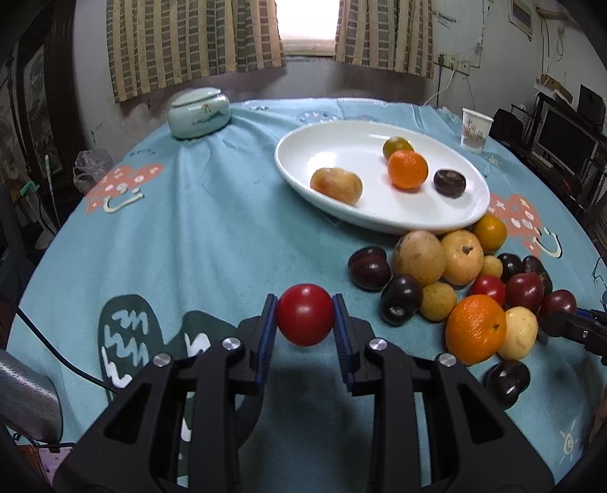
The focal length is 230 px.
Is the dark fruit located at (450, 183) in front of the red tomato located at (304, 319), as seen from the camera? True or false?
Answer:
false
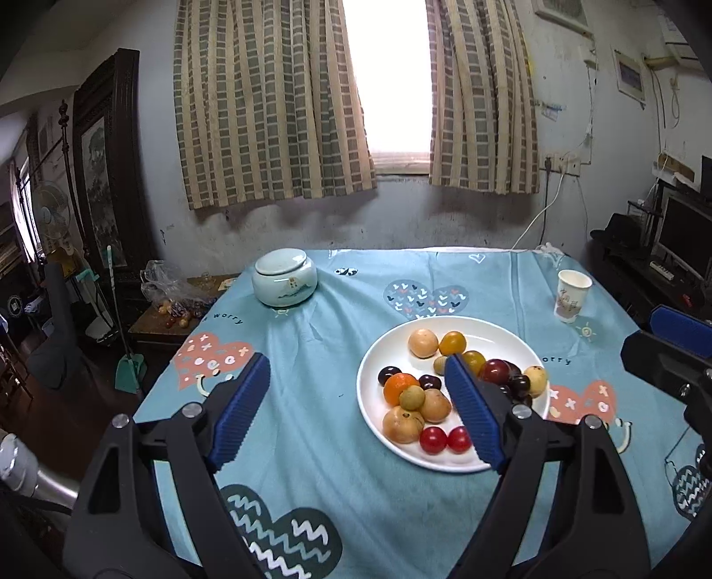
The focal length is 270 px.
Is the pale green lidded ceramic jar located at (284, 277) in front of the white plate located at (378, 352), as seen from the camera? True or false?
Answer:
false
